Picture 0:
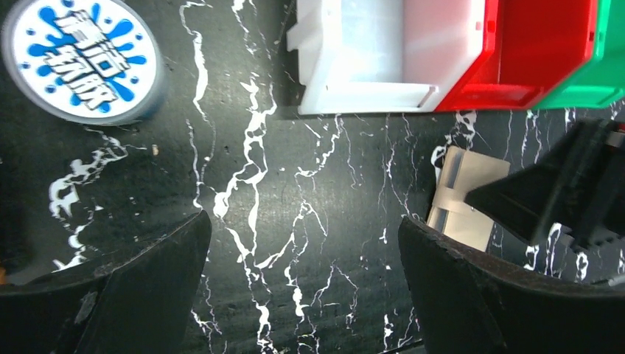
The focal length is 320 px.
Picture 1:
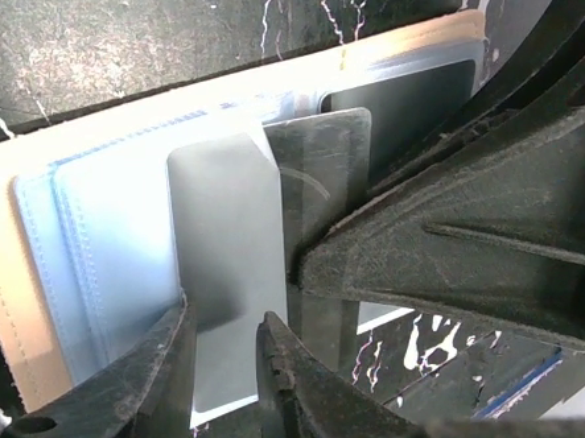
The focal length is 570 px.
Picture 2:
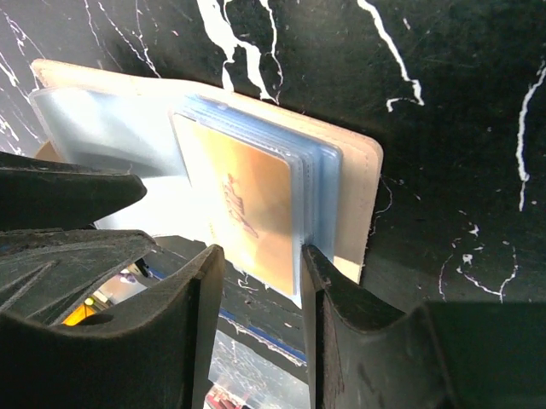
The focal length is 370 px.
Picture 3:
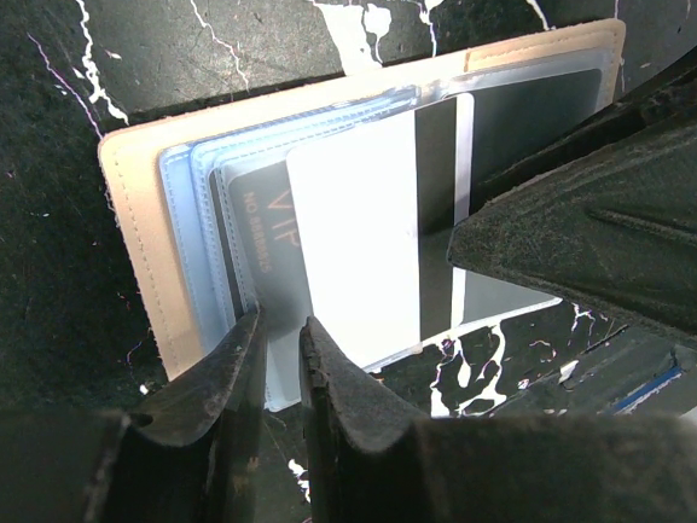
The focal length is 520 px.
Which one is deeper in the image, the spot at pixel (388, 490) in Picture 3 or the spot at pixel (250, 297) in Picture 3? The spot at pixel (250, 297) in Picture 3.
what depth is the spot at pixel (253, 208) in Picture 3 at 0.132 m.
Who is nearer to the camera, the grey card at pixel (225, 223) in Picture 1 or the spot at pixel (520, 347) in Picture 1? The grey card at pixel (225, 223) in Picture 1.
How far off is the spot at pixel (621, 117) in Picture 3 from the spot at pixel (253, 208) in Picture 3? 0.100 m.
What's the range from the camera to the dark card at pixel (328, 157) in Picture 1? 0.151 m.
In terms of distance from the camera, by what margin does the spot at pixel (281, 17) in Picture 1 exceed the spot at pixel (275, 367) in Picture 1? 0.038 m.
